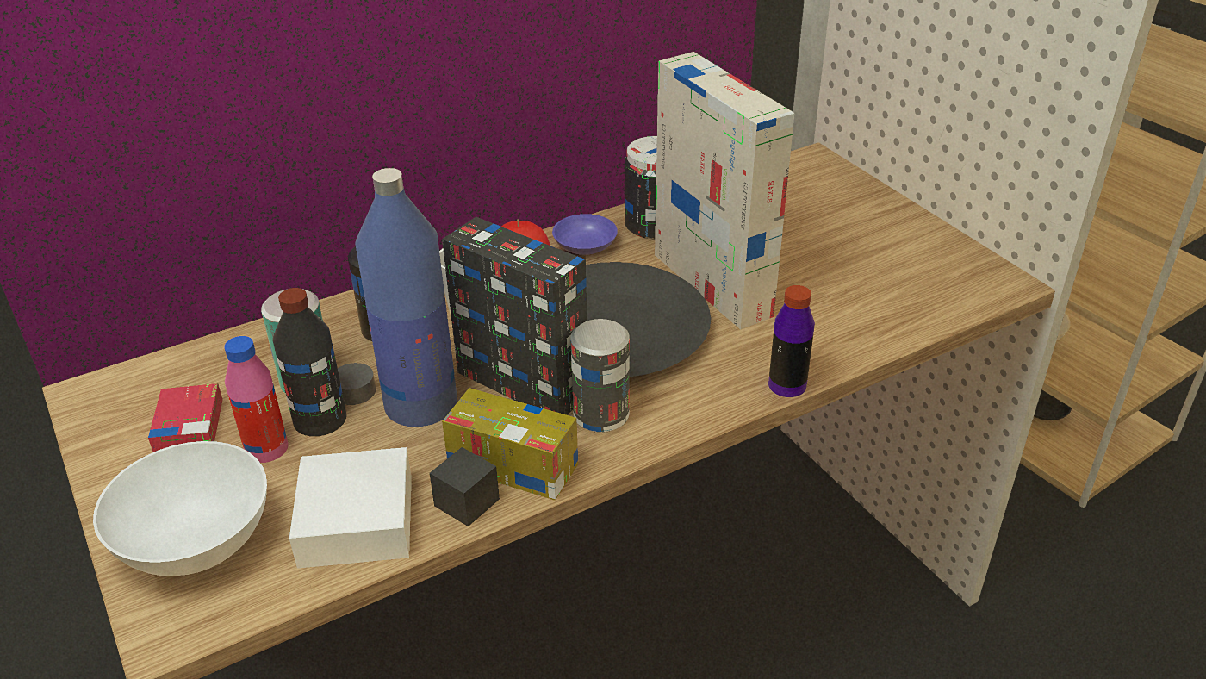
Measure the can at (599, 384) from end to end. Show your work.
Physical size: about 13.3 cm
Opposite edges: (599, 319), (599, 432)
Size in pixels = 432 - 319 = 113 px
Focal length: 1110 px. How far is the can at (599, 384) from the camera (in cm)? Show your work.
Depth = focal length * physical size / size in pixels = 1110 * 13.3 / 113 = 130.6 cm
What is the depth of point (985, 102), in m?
1.511
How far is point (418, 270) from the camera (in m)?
1.181
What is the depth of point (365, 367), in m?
1.357
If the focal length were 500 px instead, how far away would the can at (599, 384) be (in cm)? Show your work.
Depth = focal length * physical size / size in pixels = 500 * 13.3 / 113 = 58.8 cm
